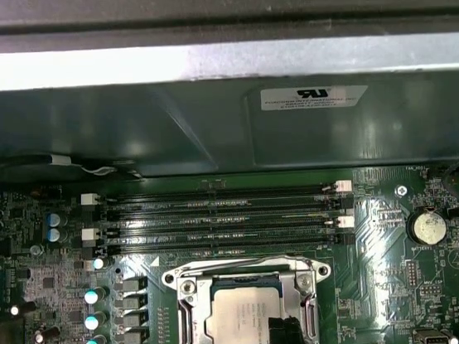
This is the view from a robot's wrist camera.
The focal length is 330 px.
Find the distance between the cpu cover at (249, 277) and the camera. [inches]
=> 7.8 in
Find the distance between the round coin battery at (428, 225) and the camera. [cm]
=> 19.9 cm
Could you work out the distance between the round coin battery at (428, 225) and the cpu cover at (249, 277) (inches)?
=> 4.5 in
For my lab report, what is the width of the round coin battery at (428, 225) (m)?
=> 0.023 m
